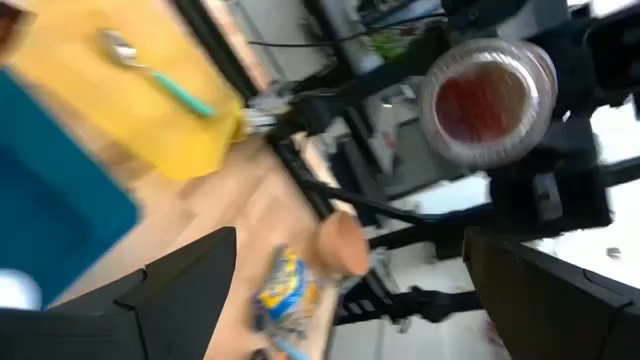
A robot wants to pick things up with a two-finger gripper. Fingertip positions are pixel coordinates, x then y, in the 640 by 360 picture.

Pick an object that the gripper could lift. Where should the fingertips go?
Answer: [[101, 61], [135, 46]]

